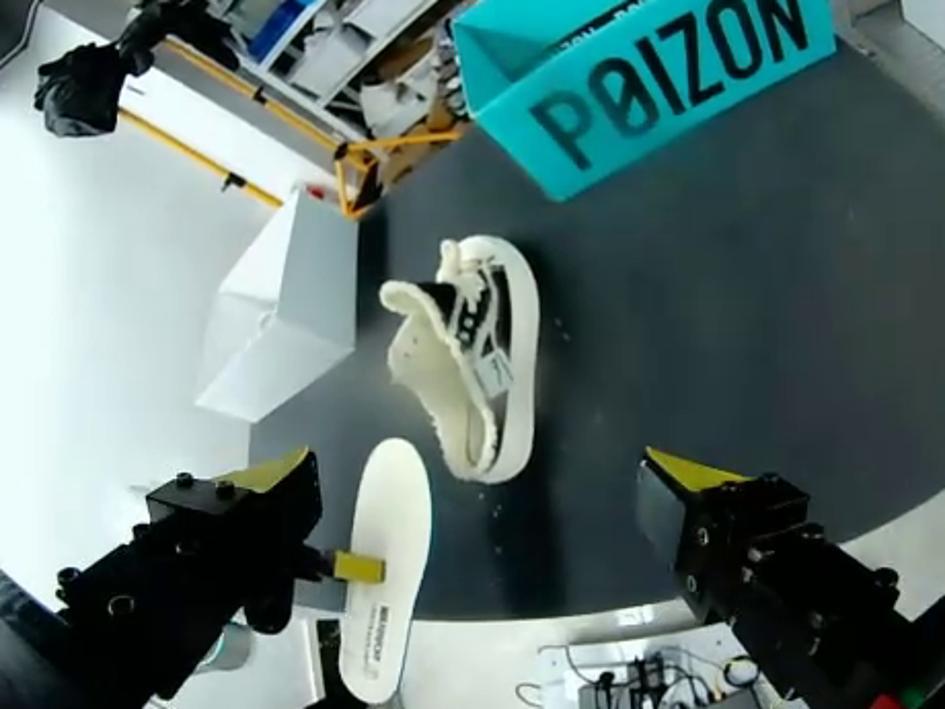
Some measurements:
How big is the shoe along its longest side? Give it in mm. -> ~238 mm
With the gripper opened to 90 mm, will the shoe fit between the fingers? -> no
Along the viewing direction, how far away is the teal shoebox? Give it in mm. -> ~321 mm
